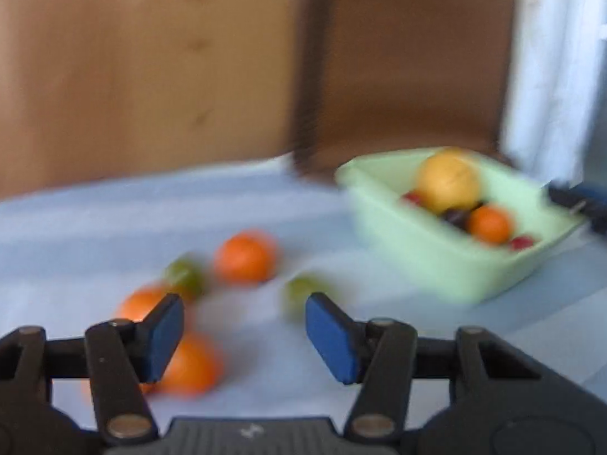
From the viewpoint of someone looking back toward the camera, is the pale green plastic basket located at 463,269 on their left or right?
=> Left.
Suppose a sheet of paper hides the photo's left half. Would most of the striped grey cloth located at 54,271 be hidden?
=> Yes.
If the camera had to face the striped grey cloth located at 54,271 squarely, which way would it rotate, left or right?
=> Left.
